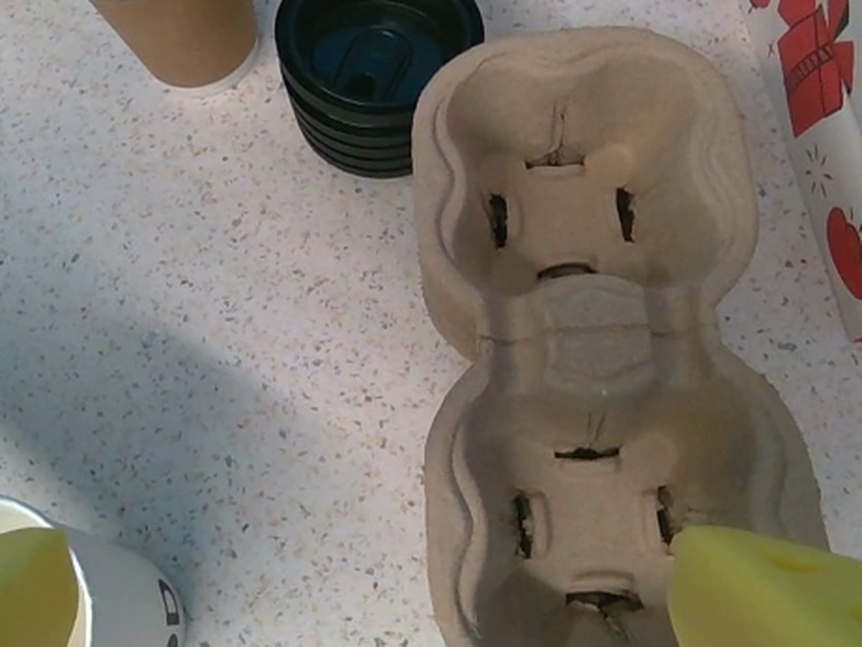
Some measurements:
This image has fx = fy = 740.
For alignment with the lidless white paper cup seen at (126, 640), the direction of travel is left.
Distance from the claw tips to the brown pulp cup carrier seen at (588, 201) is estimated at eight inches.
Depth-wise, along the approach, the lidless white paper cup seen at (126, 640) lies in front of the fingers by three inches.
